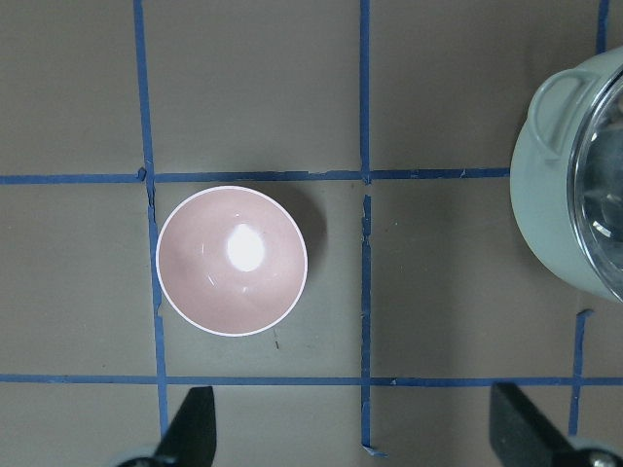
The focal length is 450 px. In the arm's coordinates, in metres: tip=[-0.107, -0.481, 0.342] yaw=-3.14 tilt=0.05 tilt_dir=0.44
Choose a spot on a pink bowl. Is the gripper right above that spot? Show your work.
Pink bowl: at (231, 261)
Going straight down, the gripper lands at: (339, 247)
Gap right in the image: about -0.120 m
Gap up in the image: about -0.014 m
Image right, in the arm's axes = (cos(yaw), sin(yaw)) = (cos(-3.14), sin(-3.14)) = (-1.000, -0.002)
Image up, in the arm's axes = (-sin(yaw), cos(yaw)) = (0.002, -1.000)
Move = gap right * image right + gap up * image up = -0.120 * (-1.000, -0.002) + (-0.014) * (0.002, -1.000) = (0.120, 0.014) m
New position = tip + move = (-0.107, -0.481) + (0.120, 0.014) = (0.013, -0.467) m
Length of the move = sqrt(0.120^2 + 0.014^2) = 0.121 m
Lined up (within 0.02 m)? 0.121 >= 0.02, so no
